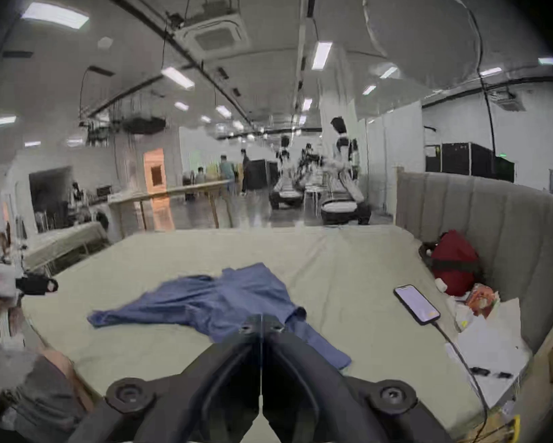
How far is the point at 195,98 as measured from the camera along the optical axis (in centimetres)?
677.1

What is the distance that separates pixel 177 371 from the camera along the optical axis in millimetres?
264

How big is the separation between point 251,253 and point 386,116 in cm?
328.4

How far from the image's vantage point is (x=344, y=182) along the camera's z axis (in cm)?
252.8

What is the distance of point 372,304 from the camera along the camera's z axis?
1.491 feet

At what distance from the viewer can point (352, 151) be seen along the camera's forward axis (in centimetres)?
232.9

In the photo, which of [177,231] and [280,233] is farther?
[177,231]

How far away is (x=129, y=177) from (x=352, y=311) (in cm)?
869.6

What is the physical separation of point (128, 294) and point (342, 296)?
71.7cm

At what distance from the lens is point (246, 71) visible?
589.4 cm

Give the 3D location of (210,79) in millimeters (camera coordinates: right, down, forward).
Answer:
(-1703, -3916, 4111)

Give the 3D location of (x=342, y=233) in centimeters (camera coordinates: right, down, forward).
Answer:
(37.2, 6.2, 104.2)

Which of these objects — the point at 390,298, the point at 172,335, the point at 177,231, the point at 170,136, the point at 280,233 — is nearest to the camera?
the point at 172,335

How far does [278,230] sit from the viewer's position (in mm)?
1170

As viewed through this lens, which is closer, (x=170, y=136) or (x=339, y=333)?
(x=339, y=333)

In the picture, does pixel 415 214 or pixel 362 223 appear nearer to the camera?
pixel 415 214

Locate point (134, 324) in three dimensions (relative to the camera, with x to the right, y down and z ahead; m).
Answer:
(-0.385, 0.278, 0.374)

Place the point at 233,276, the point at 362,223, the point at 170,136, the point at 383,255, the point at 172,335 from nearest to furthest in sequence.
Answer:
the point at 172,335 → the point at 233,276 → the point at 383,255 → the point at 362,223 → the point at 170,136

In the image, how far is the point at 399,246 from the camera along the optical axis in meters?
0.783

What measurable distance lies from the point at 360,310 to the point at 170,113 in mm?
9943

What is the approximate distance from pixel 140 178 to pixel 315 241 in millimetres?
8524

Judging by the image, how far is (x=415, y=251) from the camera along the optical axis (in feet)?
2.346

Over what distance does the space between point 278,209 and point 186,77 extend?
3.925 m
